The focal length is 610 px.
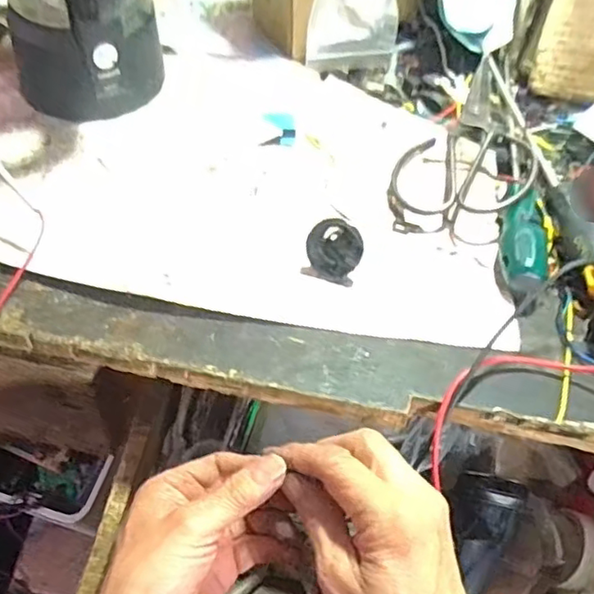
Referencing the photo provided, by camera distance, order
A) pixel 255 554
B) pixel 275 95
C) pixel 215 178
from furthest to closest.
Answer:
pixel 275 95, pixel 215 178, pixel 255 554

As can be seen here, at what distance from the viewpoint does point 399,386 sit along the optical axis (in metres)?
0.383

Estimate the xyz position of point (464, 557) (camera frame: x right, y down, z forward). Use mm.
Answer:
(124, 197, 448)

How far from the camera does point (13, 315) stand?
388 mm

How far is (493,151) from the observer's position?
518 millimetres

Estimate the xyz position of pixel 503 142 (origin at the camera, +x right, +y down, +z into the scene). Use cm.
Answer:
(16.0, -11.8, 52.7)

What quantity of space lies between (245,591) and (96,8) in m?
0.436

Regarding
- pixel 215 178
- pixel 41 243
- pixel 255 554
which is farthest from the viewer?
pixel 215 178

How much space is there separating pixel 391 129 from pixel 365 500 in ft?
1.148

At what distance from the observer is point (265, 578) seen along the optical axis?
1.409 ft

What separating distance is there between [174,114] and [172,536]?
15.58 inches

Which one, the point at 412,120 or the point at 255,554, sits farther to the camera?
the point at 412,120

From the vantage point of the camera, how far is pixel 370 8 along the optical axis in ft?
1.952

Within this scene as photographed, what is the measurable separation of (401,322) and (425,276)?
50mm

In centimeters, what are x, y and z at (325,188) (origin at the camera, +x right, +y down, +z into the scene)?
(2.0, -8.3, 50.6)

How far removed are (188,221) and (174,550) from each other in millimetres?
251

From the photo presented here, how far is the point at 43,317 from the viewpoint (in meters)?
0.391

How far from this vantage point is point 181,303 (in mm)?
406

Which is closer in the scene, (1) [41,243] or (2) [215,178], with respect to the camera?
(1) [41,243]

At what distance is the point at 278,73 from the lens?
2.001ft

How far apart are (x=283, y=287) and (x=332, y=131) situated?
0.184 m

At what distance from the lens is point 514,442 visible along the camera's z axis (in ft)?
1.667
